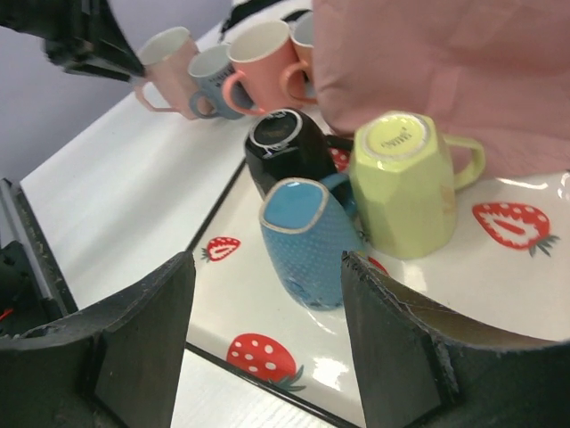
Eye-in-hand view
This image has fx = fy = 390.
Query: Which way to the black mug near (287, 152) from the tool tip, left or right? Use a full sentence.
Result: With the gripper as reference, the black mug near (287, 152) sits to the right.
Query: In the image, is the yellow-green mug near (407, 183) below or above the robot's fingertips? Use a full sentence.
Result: The yellow-green mug near (407, 183) appears above the robot's fingertips in the image.
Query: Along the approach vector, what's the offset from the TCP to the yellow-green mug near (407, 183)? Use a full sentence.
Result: To be level with the yellow-green mug near (407, 183), the gripper must still advance 10.7 centimeters.
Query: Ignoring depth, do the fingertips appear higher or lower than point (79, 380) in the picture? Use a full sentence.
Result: The fingertips are higher in the picture.
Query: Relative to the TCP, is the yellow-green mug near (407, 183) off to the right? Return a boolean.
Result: true
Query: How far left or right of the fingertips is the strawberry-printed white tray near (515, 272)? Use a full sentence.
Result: Lining my fingers up with the strawberry-printed white tray near (515, 272) takes a sideways move of 19.5 centimeters right.
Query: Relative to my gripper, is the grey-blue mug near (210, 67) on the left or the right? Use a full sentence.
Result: Compared with the jaws, the grey-blue mug near (210, 67) is off to the left.
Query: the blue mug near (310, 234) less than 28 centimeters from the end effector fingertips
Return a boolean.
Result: true
